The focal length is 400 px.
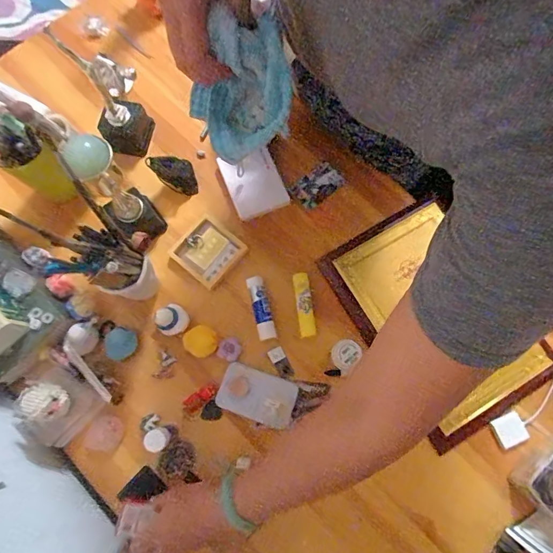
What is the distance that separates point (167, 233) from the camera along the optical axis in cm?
64.0

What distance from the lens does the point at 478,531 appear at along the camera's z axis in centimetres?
55.2

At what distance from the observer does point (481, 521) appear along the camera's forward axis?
55.7cm

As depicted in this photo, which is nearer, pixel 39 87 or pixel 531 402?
pixel 531 402

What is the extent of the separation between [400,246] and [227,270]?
0.900 ft

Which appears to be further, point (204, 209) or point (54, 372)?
point (204, 209)

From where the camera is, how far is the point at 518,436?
573 mm

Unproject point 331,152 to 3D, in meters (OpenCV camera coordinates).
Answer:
(0.093, -0.208, 0.679)

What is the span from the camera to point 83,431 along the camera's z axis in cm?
56.1

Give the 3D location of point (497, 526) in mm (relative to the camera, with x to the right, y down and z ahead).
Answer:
(302, 341, 551)

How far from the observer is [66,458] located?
0.559 metres

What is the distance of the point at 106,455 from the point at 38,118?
17.81 inches

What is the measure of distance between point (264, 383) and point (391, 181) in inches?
15.27

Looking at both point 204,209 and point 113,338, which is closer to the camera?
point 113,338

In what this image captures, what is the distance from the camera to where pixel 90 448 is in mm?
562

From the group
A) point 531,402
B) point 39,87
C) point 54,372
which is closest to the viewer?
point 54,372

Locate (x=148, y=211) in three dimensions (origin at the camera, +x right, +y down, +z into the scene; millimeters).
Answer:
(-196, -98, 615)

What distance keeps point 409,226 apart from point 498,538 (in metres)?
0.452

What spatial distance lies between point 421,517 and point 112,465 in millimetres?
441

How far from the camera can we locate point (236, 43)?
0.334 metres

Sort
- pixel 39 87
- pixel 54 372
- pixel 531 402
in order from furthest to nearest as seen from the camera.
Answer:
1. pixel 39 87
2. pixel 531 402
3. pixel 54 372

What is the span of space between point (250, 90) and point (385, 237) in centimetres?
34.7

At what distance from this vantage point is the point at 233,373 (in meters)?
0.577
